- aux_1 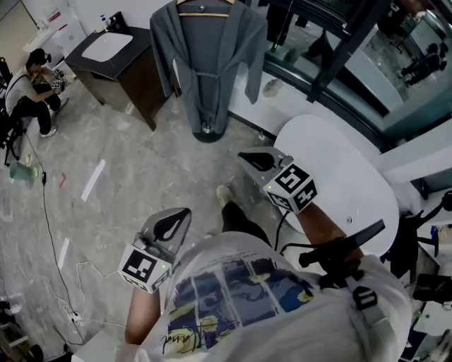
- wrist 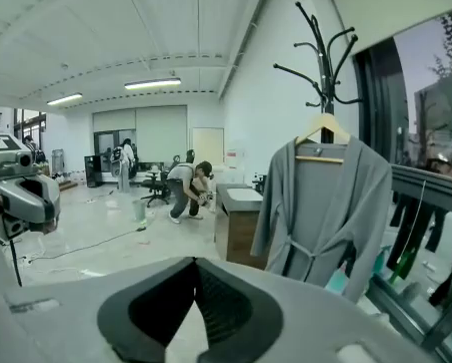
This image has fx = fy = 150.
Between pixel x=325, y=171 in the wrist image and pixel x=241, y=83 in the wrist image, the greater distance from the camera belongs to pixel x=241, y=83 in the wrist image.
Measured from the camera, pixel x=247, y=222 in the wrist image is 102 cm away.
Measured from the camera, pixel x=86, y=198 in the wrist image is 269 cm away.
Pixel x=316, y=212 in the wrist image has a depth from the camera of 48 cm.
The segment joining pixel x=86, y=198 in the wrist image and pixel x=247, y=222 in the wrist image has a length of 388 cm.
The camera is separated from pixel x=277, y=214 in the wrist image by 63 cm.
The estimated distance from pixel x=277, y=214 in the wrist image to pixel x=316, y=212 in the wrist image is 17 cm.
